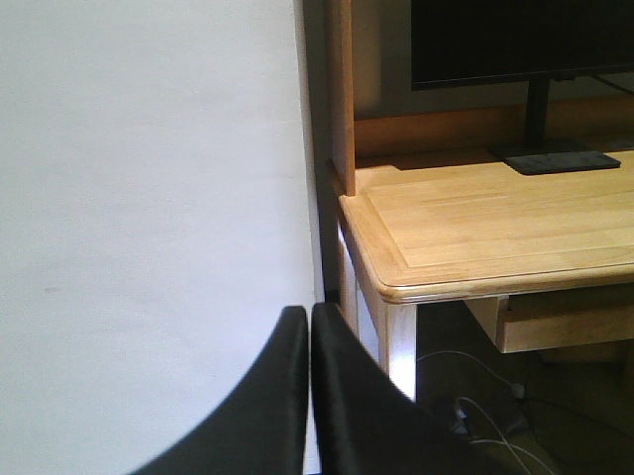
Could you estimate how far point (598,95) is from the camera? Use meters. about 1.065 m
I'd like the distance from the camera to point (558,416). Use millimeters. about 1287 mm
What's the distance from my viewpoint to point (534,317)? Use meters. about 0.574 m
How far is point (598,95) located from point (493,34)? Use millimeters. about 402 mm
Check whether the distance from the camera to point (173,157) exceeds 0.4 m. yes
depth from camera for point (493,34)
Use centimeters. about 82.1 cm
